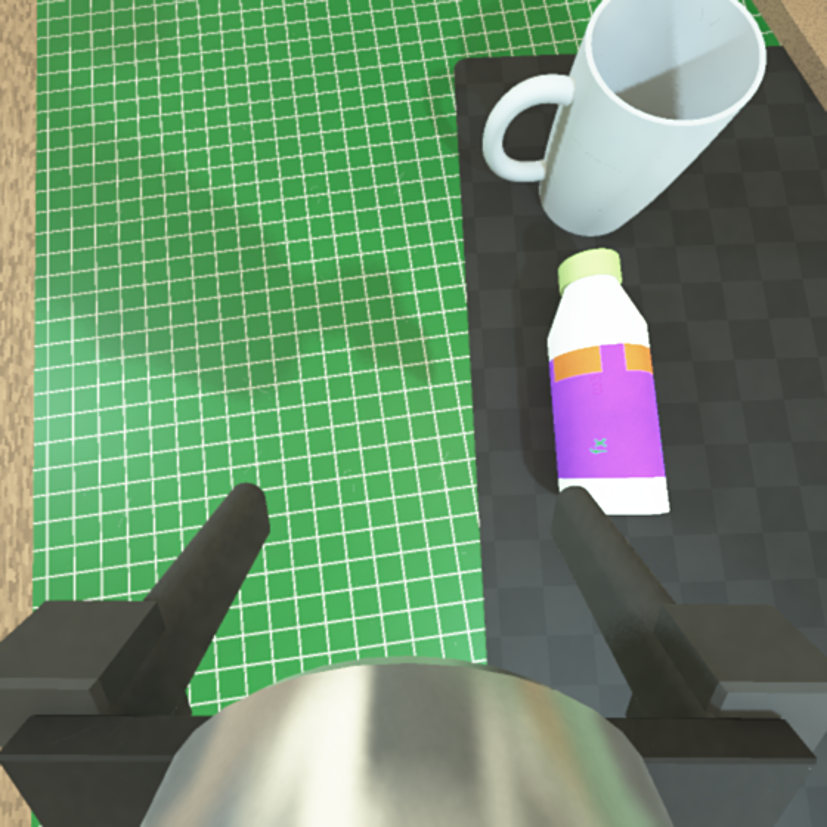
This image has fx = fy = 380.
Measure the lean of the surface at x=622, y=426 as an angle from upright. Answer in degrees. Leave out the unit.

82

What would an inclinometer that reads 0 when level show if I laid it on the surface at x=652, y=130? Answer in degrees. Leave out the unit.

90

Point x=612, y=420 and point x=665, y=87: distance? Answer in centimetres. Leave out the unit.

18.1

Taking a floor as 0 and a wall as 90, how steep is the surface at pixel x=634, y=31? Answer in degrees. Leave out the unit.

89

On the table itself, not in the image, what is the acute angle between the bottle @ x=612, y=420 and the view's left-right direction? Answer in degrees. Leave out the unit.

89

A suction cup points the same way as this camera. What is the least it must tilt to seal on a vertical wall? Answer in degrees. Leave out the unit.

81

